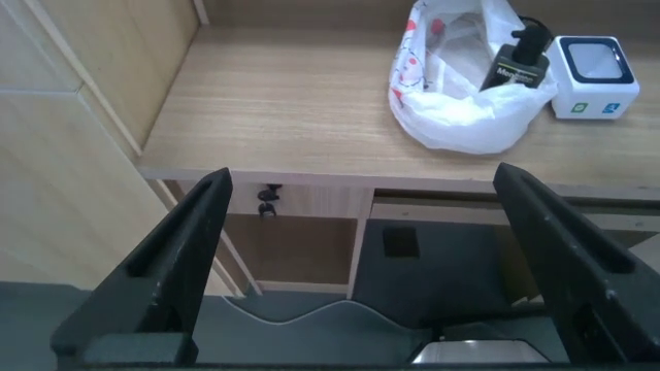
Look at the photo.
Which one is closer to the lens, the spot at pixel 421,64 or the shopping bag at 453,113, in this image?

the shopping bag at 453,113

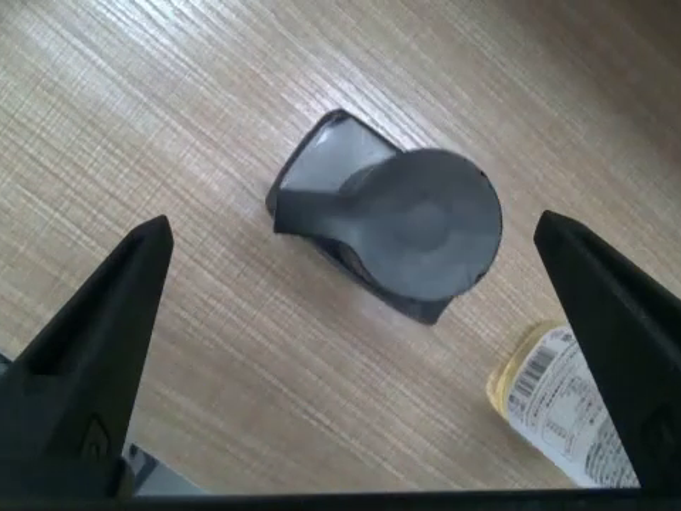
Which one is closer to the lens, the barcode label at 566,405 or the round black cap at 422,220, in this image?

the round black cap

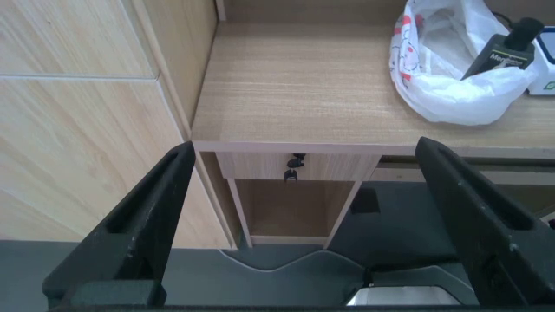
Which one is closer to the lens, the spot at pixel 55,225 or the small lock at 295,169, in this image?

the small lock at 295,169

